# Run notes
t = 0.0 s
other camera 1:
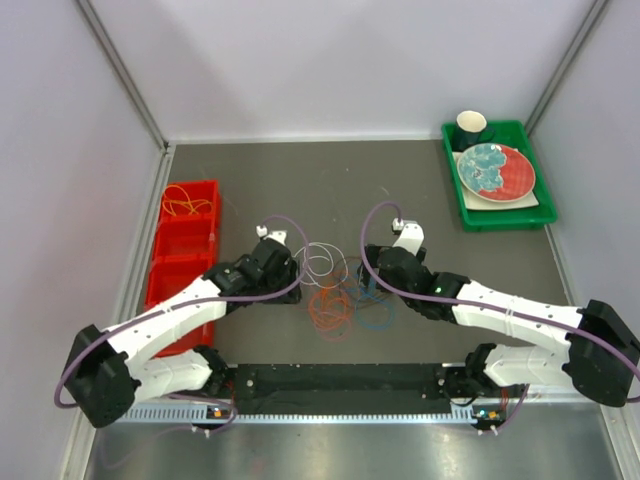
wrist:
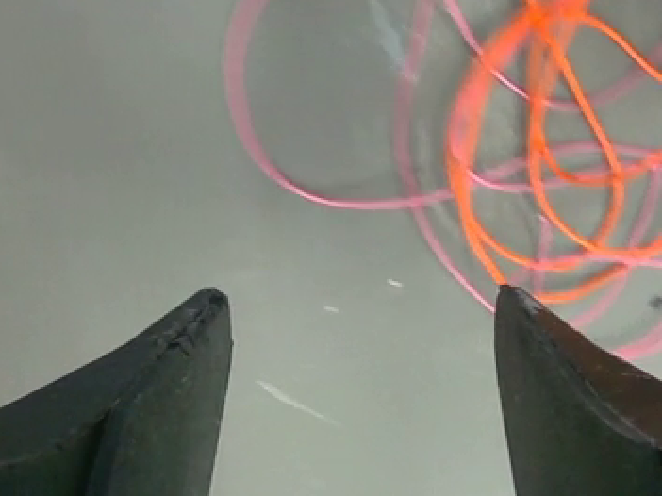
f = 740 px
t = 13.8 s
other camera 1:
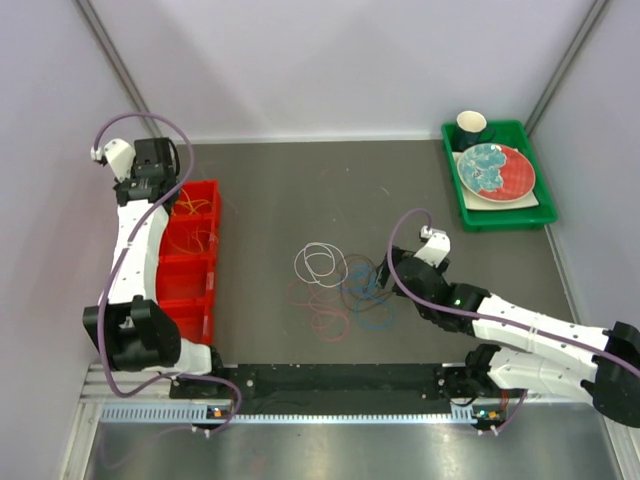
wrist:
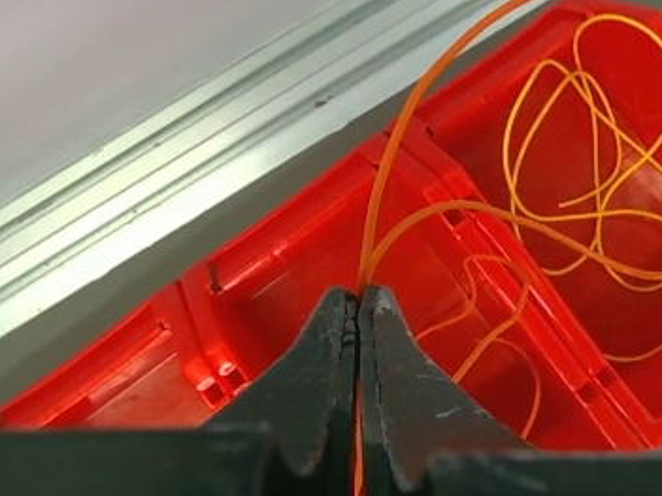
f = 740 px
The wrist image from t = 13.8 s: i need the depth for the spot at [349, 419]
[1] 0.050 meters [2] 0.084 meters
2
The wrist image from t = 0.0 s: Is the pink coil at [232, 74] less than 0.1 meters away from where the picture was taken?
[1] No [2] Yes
1
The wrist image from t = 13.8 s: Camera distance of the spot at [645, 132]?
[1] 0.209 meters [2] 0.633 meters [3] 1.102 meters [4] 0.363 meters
4
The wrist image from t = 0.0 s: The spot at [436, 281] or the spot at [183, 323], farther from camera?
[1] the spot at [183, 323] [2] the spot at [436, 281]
2
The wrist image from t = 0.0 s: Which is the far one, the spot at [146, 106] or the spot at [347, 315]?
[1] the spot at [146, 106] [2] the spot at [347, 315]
2
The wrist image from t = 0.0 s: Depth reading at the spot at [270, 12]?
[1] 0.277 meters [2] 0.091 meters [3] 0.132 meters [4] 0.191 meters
4
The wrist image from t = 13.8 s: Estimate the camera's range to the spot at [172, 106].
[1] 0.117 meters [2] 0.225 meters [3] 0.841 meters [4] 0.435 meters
4
